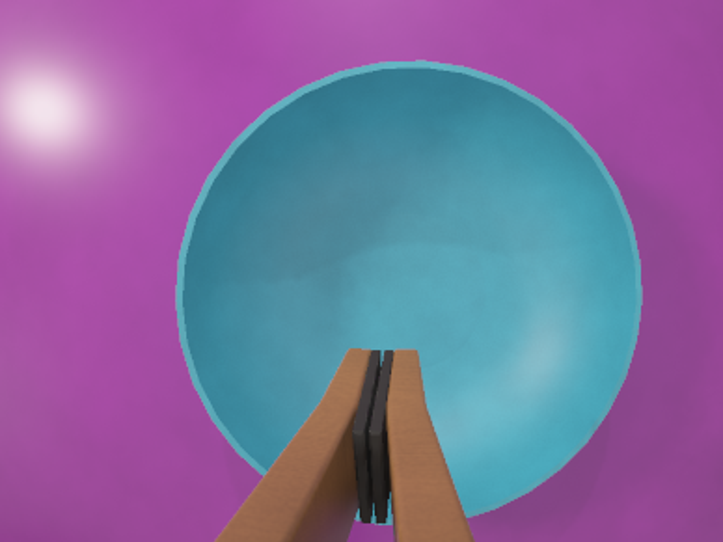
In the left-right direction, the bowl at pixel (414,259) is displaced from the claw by 4 millimeters right.
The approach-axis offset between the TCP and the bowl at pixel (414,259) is 129 millimeters.
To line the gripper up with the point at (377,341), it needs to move 14 millimeters left.
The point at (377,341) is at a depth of 236 millimeters.
